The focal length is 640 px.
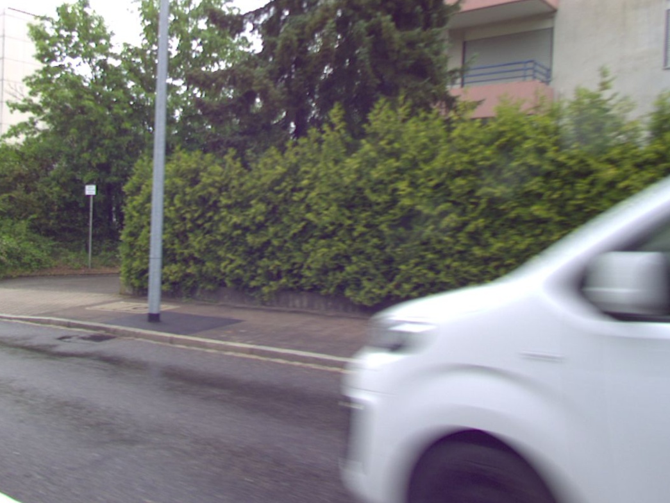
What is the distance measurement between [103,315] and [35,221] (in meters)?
10.7

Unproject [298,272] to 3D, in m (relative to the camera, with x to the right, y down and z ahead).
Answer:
(-0.66, 0.36, 11.31)

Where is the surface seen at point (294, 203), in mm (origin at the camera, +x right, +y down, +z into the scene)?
(-724, -819, 11315)

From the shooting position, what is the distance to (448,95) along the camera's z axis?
582 inches

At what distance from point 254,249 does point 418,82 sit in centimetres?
478

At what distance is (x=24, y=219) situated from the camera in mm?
19629

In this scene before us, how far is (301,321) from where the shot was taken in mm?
10191

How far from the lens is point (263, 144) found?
13141mm

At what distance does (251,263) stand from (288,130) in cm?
266

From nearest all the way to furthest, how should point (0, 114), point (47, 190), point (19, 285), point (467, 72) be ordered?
1. point (467, 72)
2. point (19, 285)
3. point (47, 190)
4. point (0, 114)

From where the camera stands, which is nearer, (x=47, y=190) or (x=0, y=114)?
(x=47, y=190)

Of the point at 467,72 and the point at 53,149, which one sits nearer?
the point at 467,72

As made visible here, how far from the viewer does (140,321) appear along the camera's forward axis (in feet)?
33.4

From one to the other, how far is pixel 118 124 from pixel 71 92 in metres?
1.84

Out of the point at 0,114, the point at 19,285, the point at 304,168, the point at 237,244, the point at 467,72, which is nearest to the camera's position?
the point at 304,168

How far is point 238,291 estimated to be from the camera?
1210 centimetres

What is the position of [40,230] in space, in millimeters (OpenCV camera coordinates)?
(-9663, -663, 19849)

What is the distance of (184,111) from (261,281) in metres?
14.0

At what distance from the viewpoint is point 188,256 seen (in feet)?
40.5

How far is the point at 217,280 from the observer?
481 inches

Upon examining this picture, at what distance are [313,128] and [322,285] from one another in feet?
9.07

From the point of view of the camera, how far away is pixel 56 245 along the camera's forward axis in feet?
65.2

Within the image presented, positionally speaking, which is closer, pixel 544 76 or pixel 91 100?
pixel 544 76
